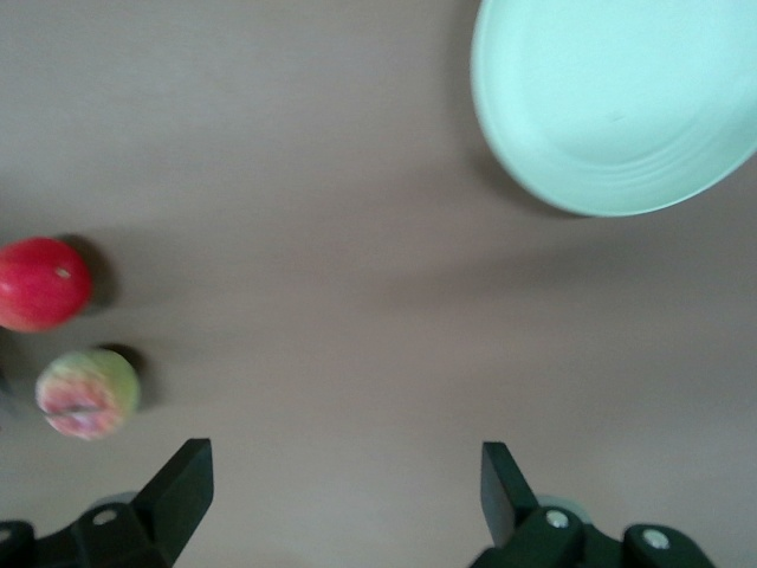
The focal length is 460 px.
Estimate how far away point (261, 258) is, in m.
0.40
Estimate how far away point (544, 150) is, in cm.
34.9
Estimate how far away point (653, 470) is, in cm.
47.2
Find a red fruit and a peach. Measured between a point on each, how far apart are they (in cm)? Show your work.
Red fruit: pixel (41, 284), depth ≈ 35.0 cm
Peach: pixel (88, 393), depth ≈ 38.7 cm
Gap in the image plane ≈ 9.4 cm
Depth gap = 38.7 - 35.0 = 3.7 cm
Total distance = √(gap in the image plane² + depth gap²) = √(9.4² + 3.7²) = 10.1 cm
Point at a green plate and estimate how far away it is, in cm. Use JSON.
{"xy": [615, 107], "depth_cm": 34.0}
